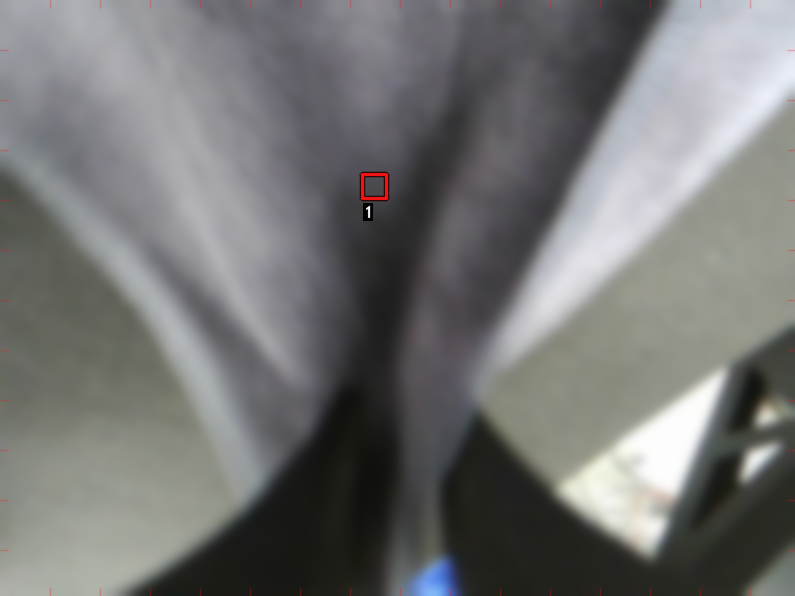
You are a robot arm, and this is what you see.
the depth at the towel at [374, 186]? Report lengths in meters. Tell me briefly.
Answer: Maybe 0.126m.
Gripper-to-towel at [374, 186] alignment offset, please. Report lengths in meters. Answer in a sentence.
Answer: Adjust 0.004m to the left and 0.044m up.
